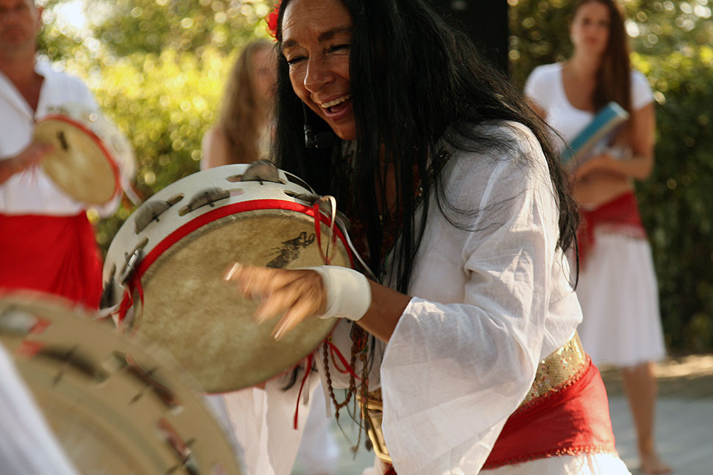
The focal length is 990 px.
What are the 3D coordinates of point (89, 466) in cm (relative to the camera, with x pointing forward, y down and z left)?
(92, 22, 25)

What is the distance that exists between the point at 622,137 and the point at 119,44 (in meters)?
15.6

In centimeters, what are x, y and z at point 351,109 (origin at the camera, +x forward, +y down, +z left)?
(186, -24, 1)

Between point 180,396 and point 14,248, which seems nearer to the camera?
point 180,396

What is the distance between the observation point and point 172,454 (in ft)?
3.07

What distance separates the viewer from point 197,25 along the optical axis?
597 inches

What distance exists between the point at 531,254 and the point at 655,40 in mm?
13552

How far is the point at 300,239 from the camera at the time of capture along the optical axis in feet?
5.86

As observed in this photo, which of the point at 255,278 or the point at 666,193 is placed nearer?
the point at 255,278

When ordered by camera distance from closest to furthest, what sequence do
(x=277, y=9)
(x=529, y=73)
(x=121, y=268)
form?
(x=121, y=268) < (x=277, y=9) < (x=529, y=73)

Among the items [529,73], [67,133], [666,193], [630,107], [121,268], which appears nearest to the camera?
[121,268]

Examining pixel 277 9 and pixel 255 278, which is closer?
pixel 255 278

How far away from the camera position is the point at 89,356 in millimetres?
850

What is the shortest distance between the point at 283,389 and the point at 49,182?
7.24 ft

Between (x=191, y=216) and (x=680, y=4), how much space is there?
14.4 m

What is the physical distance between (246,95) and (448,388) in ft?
9.38

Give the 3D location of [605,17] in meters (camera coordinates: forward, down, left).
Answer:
(4.55, -1.01, -1.14)

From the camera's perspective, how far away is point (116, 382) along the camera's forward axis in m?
0.88

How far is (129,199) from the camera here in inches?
142

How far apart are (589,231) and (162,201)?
10.9 feet

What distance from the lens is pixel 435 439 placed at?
1602 millimetres

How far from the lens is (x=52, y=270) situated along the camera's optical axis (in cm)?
385

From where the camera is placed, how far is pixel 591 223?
15.2 feet
